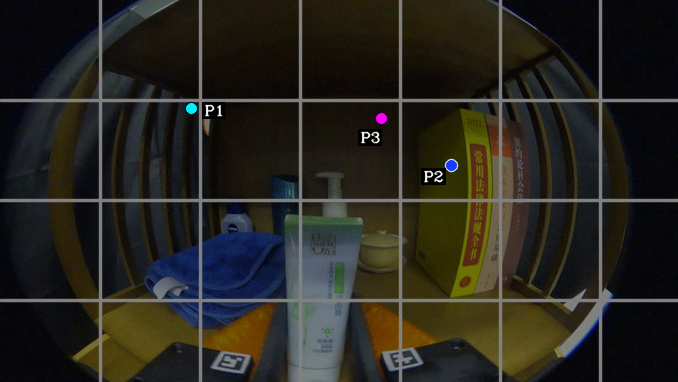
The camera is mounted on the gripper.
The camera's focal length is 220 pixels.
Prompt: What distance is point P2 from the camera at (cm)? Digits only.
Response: 26.1

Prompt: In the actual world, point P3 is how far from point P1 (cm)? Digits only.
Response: 38.0

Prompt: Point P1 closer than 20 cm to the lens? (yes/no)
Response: No.

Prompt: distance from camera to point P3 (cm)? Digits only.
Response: 39.2

